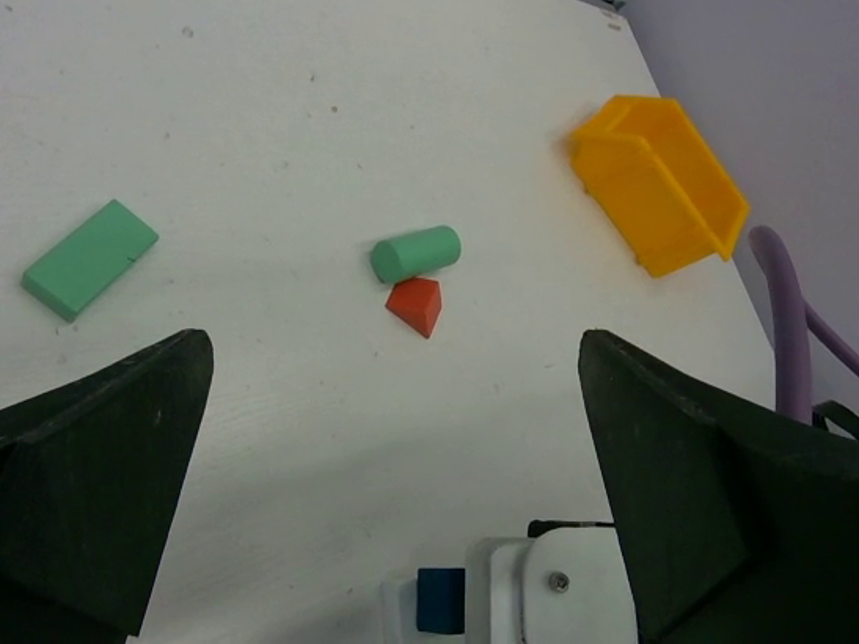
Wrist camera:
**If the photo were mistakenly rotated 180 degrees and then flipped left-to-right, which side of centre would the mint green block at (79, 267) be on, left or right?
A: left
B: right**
A

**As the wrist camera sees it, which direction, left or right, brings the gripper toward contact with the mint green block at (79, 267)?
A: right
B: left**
B

